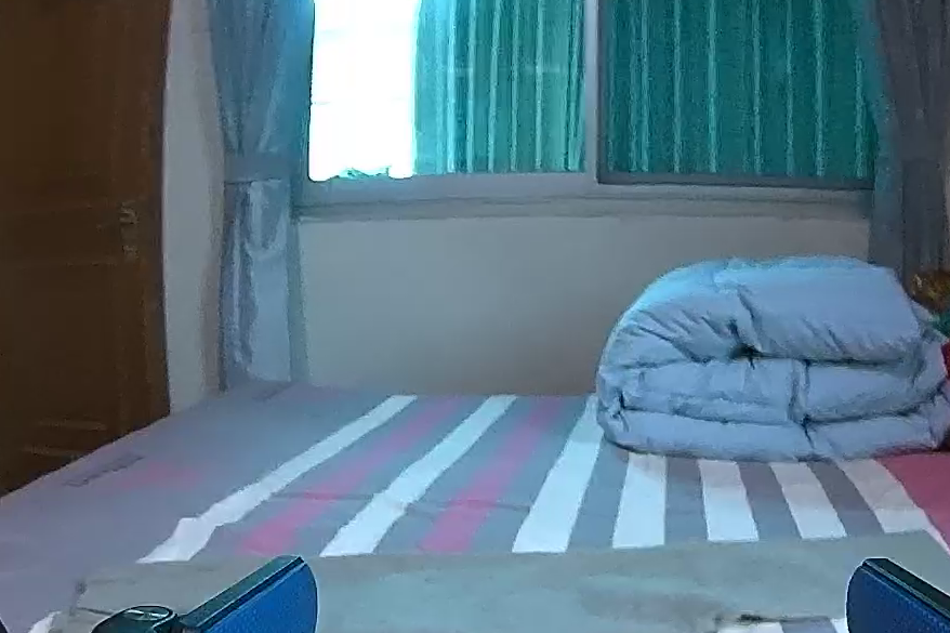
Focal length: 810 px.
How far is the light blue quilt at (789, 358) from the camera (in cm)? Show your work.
Real size ≈ 54.4 cm
Opposite edges: (600, 365), (941, 354)
Size in pixels = √((941 − 600)² + (365 − 354)²) = 341 px
Depth = focal length × real size / size in pixels = 810 × 54.4 / 341 = 129.2 cm
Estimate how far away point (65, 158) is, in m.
2.063
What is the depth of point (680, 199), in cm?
209.0
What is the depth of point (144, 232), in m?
2.094
